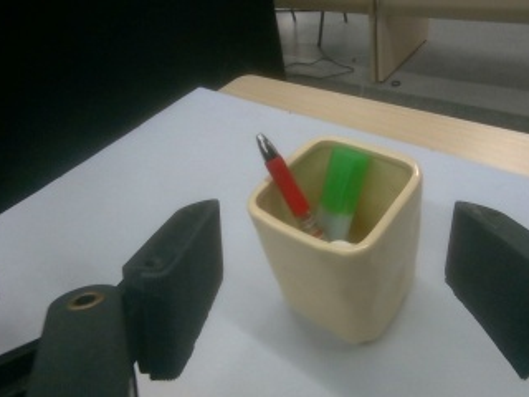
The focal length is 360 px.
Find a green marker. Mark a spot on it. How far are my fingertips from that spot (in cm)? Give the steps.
Where the fingertips would meet: pixel (330, 219), depth: about 11.2 cm
Green marker: pixel (347, 167), depth: about 22.5 cm
Forward = object depth - fingertip depth = 22.5 - 11.2 = 11.3 cm
Right of the fingertips: about 2.0 cm
Down from the fingertips: about -2.6 cm
Distance = sqrt(forward^2 + right^2 + down^2) = sqrt(11.3^2 + 2.0^2 + (-2.6)^2) = 11.8 cm
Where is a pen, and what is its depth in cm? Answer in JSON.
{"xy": [280, 171], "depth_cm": 21.4}
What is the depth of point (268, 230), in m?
0.200
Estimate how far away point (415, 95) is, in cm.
167.9
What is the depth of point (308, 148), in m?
0.239
